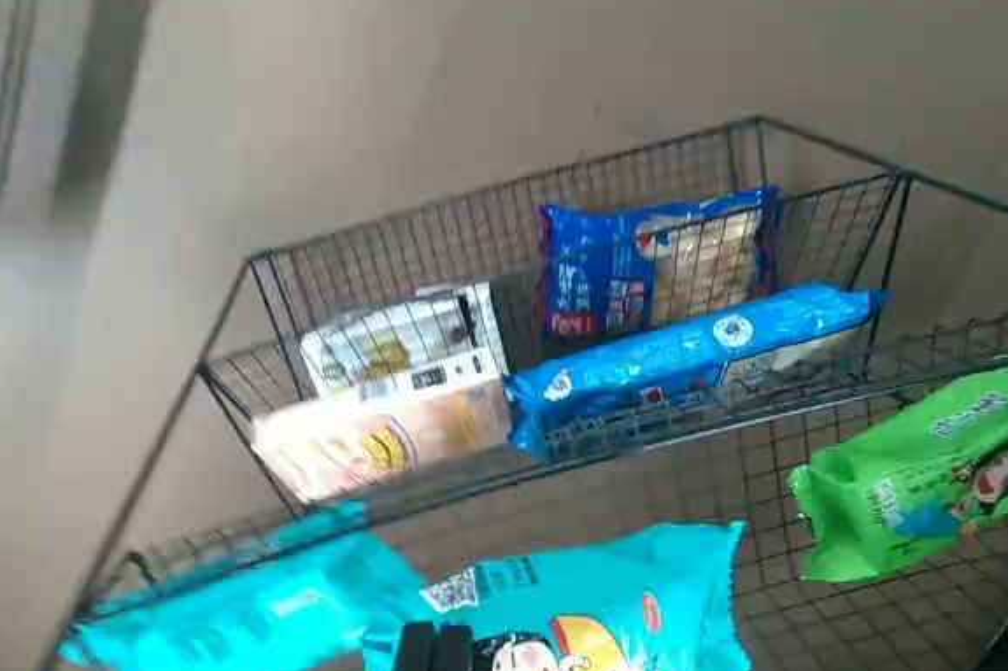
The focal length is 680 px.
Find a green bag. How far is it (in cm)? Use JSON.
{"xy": [889, 494], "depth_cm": 22.8}
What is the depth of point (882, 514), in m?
0.230
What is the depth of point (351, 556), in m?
0.248
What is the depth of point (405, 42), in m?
0.516
